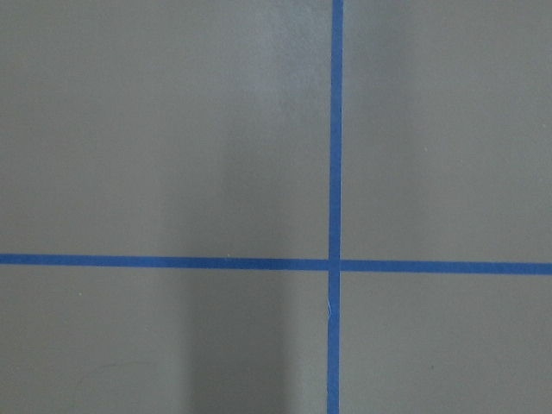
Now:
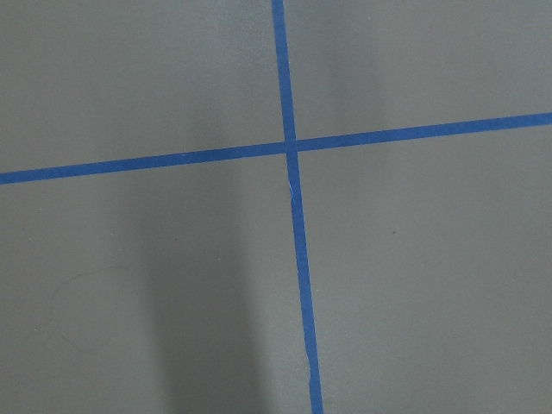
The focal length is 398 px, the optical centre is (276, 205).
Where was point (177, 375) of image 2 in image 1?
out of view
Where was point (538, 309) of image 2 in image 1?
out of view
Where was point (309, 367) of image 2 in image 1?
out of view
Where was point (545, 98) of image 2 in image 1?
out of view
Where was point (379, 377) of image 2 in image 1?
out of view
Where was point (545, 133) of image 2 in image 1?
out of view
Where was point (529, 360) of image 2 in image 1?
out of view
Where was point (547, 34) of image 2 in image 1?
out of view
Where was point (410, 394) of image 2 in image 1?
out of view
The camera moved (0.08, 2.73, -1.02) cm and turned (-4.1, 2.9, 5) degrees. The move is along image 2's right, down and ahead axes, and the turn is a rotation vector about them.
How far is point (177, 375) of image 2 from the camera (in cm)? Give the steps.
Match in image 1: out of view, so can't triangulate
Depth ~ 35.7 cm
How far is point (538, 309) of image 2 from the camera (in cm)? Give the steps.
Match in image 1: out of view, so can't triangulate
Depth ~ 34.4 cm
